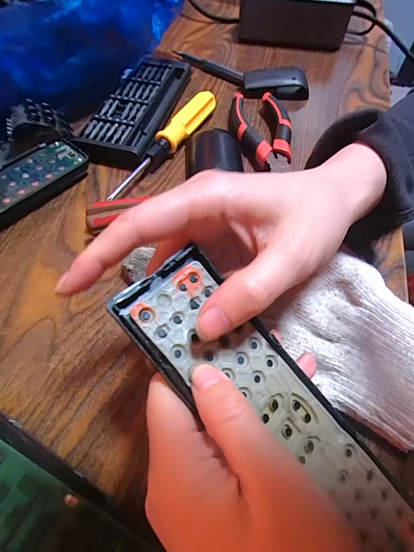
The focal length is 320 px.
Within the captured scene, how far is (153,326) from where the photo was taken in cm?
12.9

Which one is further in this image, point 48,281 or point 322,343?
point 48,281

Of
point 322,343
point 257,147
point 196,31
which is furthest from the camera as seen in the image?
point 196,31

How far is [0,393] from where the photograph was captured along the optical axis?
178 mm

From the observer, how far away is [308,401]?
14.4cm

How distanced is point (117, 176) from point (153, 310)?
0.179 metres

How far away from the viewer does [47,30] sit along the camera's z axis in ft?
0.812

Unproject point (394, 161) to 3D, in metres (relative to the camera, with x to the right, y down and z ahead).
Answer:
(0.103, -0.062, 0.174)

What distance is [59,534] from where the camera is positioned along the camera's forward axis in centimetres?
13.4

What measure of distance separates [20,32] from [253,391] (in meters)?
0.309

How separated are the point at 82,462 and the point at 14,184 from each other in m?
0.202

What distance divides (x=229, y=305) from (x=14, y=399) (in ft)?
0.460

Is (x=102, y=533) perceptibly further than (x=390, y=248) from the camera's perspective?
No

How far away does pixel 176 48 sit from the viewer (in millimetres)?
378

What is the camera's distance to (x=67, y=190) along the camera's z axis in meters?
0.260

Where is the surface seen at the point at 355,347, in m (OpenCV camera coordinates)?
(0.086, 0.042, 0.186)

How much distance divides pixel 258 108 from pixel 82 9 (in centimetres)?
17.3

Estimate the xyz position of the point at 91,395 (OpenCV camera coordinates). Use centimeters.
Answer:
(-6.5, 6.7, 17.9)

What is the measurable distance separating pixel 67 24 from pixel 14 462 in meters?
0.304

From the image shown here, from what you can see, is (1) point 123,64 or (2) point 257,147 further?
(1) point 123,64

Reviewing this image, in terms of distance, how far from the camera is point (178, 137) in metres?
0.280

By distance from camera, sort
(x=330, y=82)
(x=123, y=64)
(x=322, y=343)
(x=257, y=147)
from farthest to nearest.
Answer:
1. (x=330, y=82)
2. (x=123, y=64)
3. (x=257, y=147)
4. (x=322, y=343)

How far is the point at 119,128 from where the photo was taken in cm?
28.2
